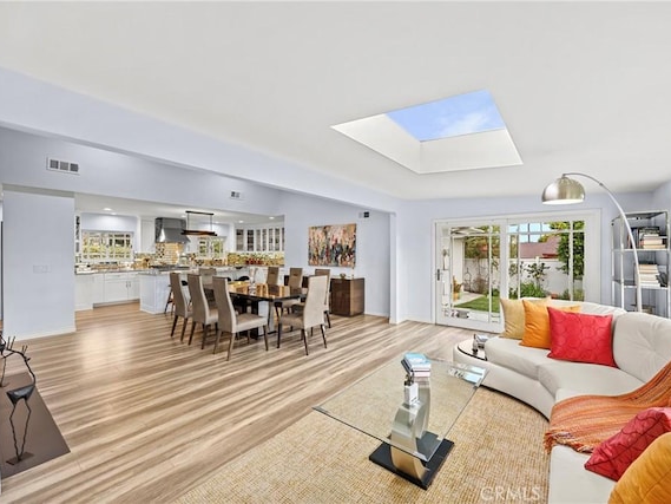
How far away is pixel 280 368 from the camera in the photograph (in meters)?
3.93

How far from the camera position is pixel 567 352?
288 cm

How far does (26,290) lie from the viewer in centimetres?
528

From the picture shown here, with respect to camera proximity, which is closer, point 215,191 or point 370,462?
point 370,462

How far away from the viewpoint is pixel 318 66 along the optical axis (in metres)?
1.84

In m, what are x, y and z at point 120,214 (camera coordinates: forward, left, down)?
(9.33, 5.90, -1.04)

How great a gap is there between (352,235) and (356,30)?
5.84 metres

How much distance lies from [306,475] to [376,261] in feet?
17.1

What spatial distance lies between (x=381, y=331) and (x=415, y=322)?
40.2 inches

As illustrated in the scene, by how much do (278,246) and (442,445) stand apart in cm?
853

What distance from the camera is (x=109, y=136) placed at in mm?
2388

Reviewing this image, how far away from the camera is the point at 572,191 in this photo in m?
2.62

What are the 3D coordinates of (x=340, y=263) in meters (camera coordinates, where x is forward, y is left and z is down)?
(7.52, -0.12, 0.27)

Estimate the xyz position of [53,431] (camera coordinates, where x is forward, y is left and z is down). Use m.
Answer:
(2.61, 2.16, 1.38)

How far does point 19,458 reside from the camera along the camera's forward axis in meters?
2.28

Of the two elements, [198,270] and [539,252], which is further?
[198,270]

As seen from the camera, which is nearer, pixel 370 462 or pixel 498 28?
pixel 498 28

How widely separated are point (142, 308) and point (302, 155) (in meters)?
6.23

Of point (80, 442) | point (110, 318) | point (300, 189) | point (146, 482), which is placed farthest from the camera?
point (110, 318)

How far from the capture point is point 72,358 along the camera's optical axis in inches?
170

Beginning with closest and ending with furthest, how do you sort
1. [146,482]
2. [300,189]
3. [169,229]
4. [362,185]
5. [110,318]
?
1. [146,482]
2. [300,189]
3. [362,185]
4. [110,318]
5. [169,229]

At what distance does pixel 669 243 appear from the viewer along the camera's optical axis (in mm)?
3917

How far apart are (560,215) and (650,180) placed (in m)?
1.28
